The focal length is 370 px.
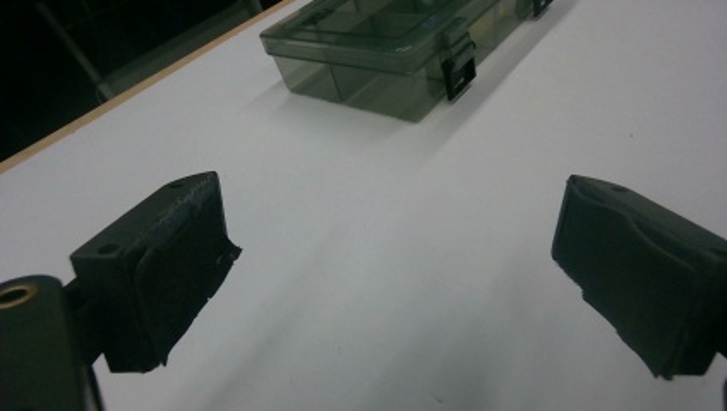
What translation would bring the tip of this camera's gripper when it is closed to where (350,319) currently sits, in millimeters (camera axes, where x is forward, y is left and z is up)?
(29, 15, -37)

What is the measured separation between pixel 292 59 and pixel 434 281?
19.0 centimetres

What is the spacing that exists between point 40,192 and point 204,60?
203 millimetres

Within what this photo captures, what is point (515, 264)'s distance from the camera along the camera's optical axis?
14.1cm

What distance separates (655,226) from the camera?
6.8cm

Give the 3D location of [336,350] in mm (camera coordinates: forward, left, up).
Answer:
(134, 9, -53)

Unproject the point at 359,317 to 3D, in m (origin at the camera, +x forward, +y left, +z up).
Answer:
(0.141, 0.001, -0.043)

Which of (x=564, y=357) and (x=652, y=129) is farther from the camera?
(x=652, y=129)

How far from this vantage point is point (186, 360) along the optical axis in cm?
14.6

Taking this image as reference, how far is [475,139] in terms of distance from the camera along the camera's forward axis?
197mm

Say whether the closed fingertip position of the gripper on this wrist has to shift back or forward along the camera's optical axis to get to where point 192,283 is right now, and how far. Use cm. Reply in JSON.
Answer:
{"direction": "back", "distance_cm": 3.1}

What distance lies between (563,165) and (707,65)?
10.6 centimetres

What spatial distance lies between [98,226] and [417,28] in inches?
8.72

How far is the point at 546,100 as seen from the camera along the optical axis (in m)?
0.206

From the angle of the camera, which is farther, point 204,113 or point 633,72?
point 204,113

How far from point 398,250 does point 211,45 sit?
0.465m

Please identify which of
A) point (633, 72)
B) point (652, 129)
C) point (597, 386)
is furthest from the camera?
point (633, 72)

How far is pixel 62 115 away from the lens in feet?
5.091

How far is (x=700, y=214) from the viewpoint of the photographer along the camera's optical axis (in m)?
0.137

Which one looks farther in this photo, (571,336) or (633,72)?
(633,72)

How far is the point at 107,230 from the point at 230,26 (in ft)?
6.396

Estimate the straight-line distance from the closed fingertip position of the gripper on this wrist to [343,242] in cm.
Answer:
6.1

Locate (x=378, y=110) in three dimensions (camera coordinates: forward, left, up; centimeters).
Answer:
(23.5, -1.0, 6.0)

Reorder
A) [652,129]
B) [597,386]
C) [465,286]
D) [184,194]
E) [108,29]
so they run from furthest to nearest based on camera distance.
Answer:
[108,29]
[652,129]
[465,286]
[597,386]
[184,194]

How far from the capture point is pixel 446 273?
0.146 metres

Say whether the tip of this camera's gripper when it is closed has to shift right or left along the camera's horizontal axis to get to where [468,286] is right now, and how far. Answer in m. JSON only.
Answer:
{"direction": "right", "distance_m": 0.030}

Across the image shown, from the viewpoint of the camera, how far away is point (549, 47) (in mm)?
244
